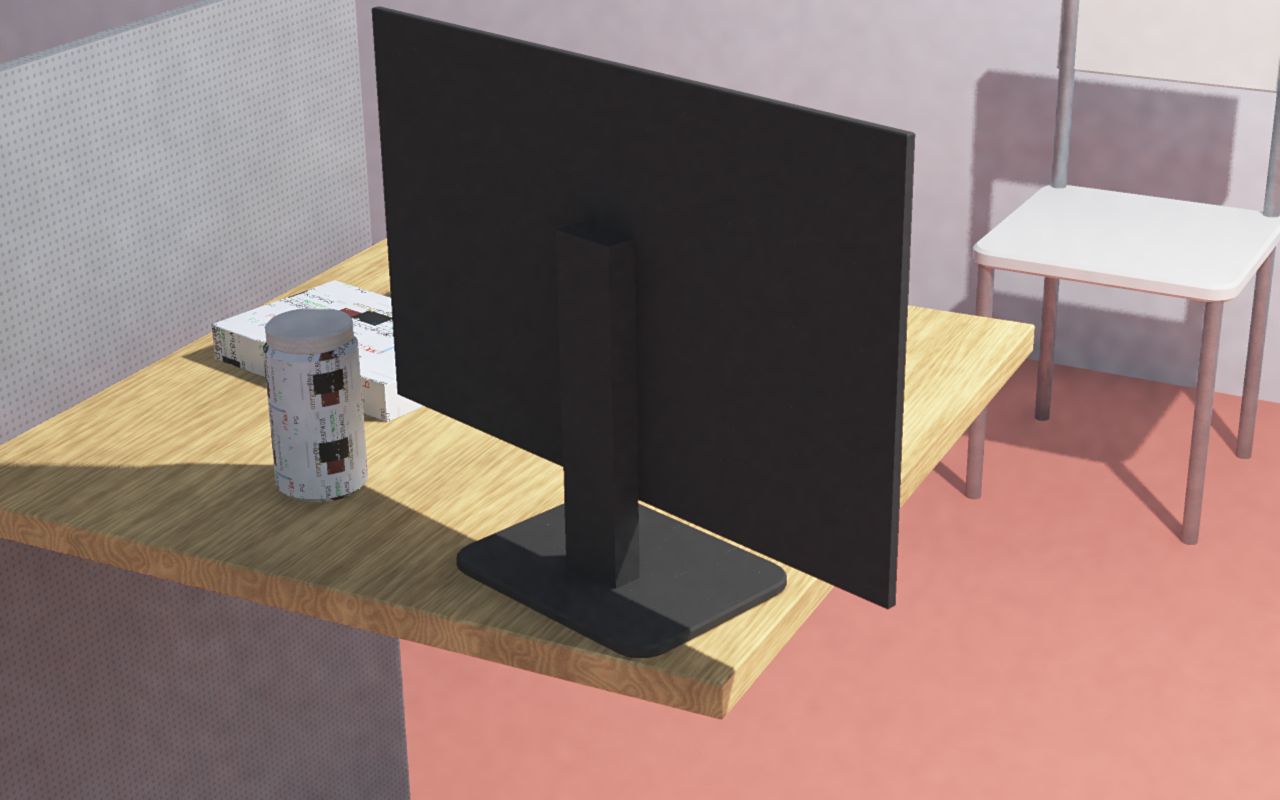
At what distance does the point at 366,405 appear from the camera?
6.014 feet

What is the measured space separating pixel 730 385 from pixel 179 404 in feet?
2.235

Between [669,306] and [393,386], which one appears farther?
[393,386]

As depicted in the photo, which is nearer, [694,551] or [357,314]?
[694,551]

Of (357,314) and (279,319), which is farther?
(357,314)

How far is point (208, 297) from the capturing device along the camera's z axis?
6.928ft

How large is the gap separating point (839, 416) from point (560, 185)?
0.939ft

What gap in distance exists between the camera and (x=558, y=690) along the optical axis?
296.3 centimetres

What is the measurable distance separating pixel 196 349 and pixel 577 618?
0.687 m

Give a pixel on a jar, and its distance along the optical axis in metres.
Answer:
(315,404), 1.632 metres

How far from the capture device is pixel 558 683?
2.981 metres

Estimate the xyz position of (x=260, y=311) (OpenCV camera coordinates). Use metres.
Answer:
(-0.373, -0.087, 1.983)

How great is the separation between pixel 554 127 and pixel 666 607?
14.14 inches

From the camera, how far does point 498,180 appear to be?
59.48 inches

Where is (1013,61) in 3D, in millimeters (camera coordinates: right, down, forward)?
(724, -656, 3907)

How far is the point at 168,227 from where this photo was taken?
2.034m

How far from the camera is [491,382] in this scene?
5.219ft

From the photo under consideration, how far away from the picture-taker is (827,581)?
54.26 inches
